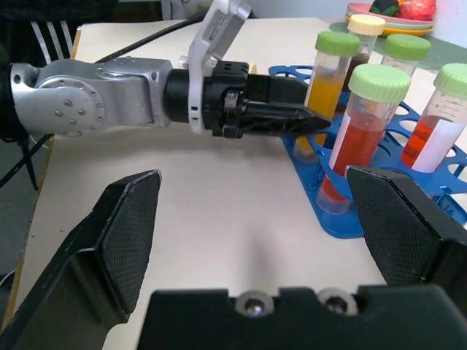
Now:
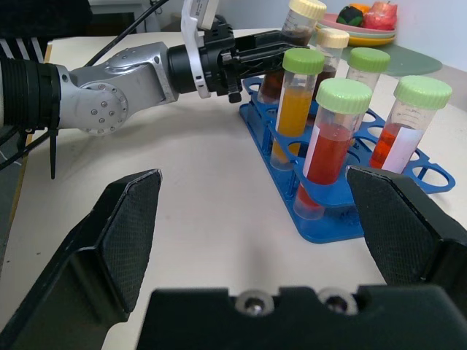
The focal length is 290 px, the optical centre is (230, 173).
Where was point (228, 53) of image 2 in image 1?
moved
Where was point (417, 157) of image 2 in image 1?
[453, 154]
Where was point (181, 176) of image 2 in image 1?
[202, 163]
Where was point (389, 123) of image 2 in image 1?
[425, 116]
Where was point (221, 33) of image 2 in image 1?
moved
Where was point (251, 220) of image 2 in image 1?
[272, 211]
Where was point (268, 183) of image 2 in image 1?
[290, 174]
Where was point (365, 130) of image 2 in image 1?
[397, 123]
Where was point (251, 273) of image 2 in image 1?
[270, 265]
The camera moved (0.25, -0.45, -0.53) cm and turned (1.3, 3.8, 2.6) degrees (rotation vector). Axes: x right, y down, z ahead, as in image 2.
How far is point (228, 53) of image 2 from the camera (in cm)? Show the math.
Match in image 1: it moved, so can't triangulate
Estimated depth ~ 26.9 cm
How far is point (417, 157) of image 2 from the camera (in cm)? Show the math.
Match in image 1: (453, 154)
Lens distortion: small
With the camera's turn undone = (453, 154) rotated by (-1.3, -3.8, -2.6) degrees = (423, 152)
Shift in x = 423 - 417 = 6 px, too small to triangulate
Estimated depth ~ 28.7 cm
